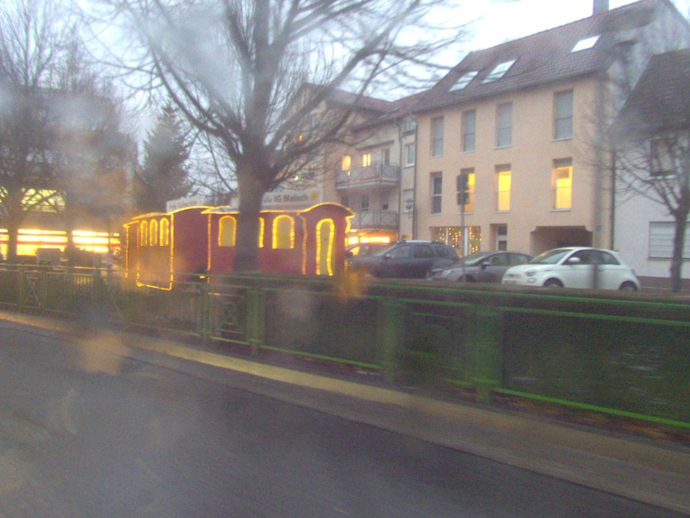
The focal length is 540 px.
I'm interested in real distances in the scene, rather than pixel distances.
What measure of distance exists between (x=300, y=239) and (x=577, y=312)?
7.42 meters

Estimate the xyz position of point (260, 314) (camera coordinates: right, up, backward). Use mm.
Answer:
(-1056, -670, -6696)

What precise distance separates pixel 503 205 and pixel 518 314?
2213 centimetres

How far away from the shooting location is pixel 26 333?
873 cm

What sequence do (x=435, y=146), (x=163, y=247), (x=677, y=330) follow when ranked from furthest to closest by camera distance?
(x=435, y=146) → (x=163, y=247) → (x=677, y=330)

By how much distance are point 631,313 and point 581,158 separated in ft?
67.7

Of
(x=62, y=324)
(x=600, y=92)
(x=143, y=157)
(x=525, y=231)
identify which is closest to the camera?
(x=600, y=92)

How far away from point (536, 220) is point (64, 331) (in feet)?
66.8

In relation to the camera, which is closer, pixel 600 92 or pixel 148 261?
pixel 600 92

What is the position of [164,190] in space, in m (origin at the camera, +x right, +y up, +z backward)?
(-7.63, 2.80, -22.39)

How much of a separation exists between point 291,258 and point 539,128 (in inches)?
671

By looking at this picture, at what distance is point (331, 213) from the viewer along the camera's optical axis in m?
11.9

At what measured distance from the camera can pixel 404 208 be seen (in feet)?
107

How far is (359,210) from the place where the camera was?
3654cm

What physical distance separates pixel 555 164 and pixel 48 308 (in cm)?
2089

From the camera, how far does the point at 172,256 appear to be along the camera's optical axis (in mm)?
13239

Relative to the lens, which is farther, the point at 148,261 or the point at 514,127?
the point at 514,127

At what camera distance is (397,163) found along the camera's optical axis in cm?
3311

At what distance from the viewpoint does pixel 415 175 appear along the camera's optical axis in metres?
29.4

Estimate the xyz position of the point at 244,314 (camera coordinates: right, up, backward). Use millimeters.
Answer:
(-1304, -692, -6950)

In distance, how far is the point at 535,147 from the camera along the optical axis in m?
24.2

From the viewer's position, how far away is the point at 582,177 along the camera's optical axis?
22.7 m

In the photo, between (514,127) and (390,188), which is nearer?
(514,127)
